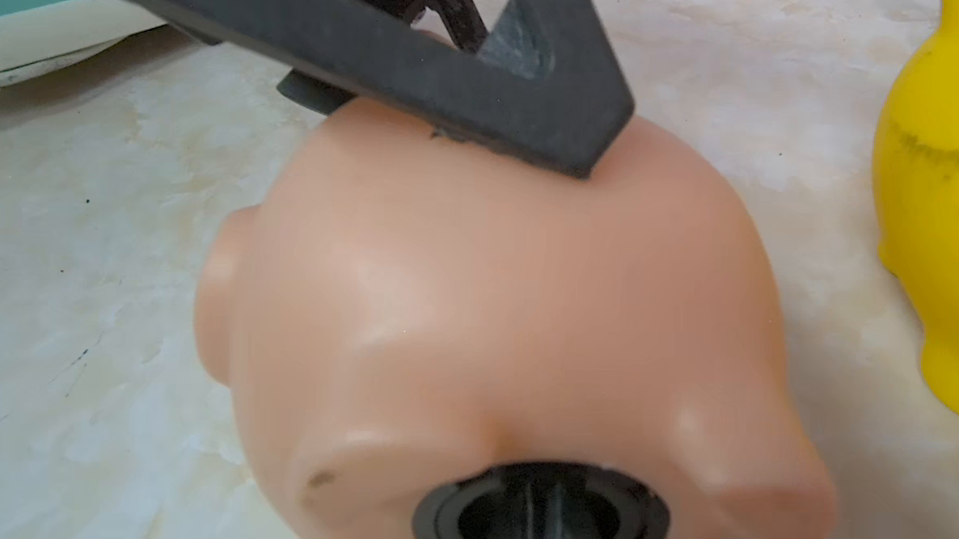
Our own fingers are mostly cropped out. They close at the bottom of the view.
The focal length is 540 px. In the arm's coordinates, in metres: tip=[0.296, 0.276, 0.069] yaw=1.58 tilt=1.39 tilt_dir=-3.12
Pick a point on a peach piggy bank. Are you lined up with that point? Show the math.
Peach piggy bank: at (454, 313)
Spot straight below the gripper: (549, 513)
Gap right in the picture ≈ -0.010 m
Gap up in the picture ≈ 0.007 m
Picture right, in the arm's axes = (cos(yaw), sin(yaw)) = (cos(1.58), sin(1.58)) = (-0.009, 1.000)
Picture up, in the arm's axes = (-sin(yaw), cos(yaw)) = (-1.000, -0.009)
Move = gap right × picture right + gap up × picture up = -0.010 × (-0.009, 1.000) + 0.007 × (-1.000, -0.009) = (-0.007, -0.010) m
New position = tip + move = (0.296, 0.276) + (-0.007, -0.010) = (0.289, 0.266) m
Distance to move = √((-0.007)² + (-0.010)²) = 0.012 m
Lined up (within 0.02 m)? 0.012 < 0.02, so yes
